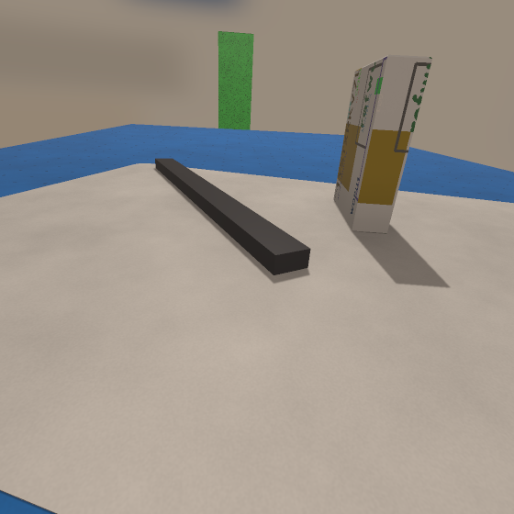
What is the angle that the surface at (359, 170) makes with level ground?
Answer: 89°
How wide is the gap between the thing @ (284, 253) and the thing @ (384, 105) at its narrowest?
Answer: 56 mm
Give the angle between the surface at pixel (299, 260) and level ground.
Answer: 90°
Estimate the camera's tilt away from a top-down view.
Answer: 64°
